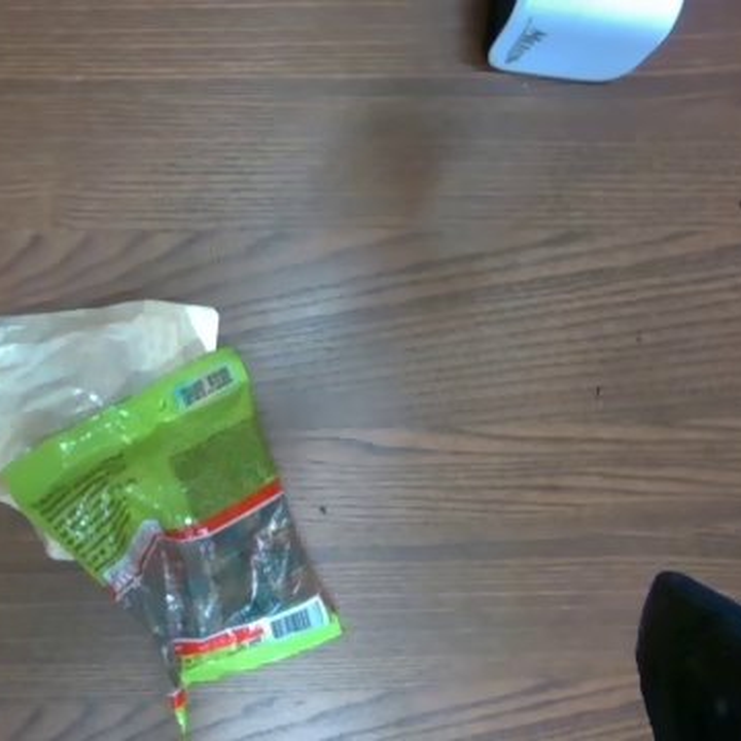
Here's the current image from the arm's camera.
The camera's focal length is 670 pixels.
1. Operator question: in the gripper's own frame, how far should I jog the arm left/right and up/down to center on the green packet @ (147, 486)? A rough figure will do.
left: 3 in / down: 6 in
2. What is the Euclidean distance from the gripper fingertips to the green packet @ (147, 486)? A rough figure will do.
approximately 11 in
